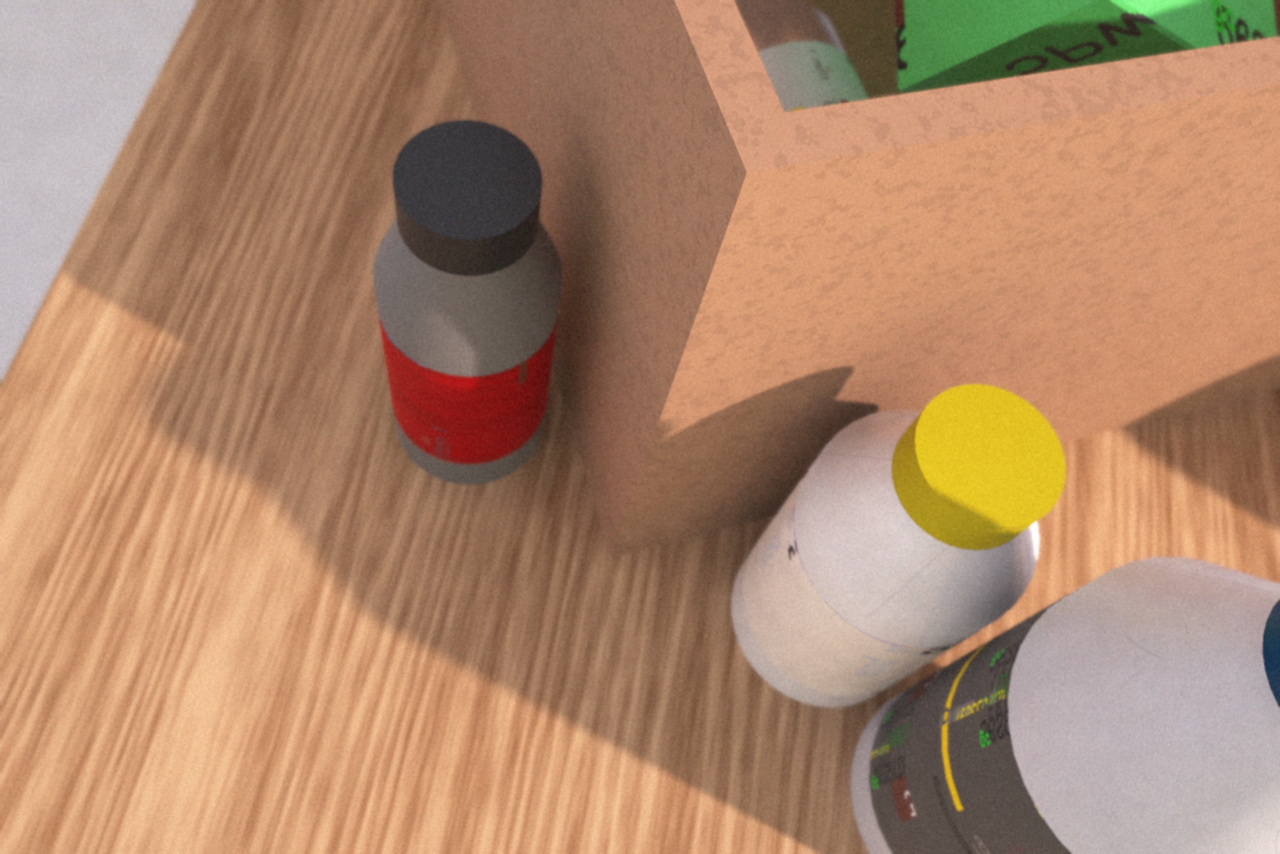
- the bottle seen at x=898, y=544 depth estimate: 21.6 cm.
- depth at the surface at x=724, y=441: 24.6 cm.
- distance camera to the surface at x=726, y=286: 18.0 cm.
